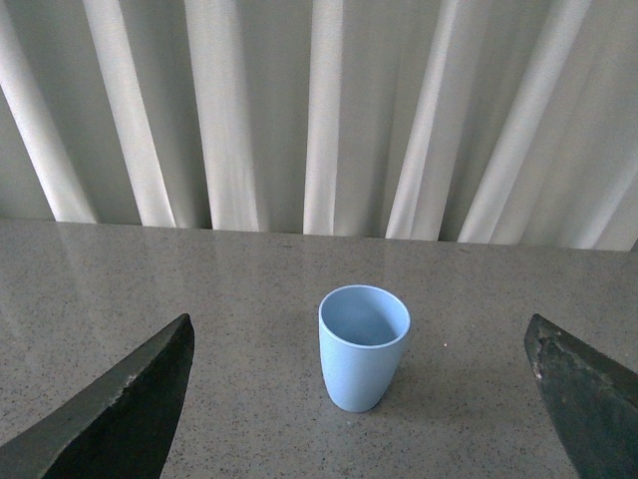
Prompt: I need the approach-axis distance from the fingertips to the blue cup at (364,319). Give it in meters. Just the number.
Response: 0.228

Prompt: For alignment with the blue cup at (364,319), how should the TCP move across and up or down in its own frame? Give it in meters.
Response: right: 0.037 and down: 0.192

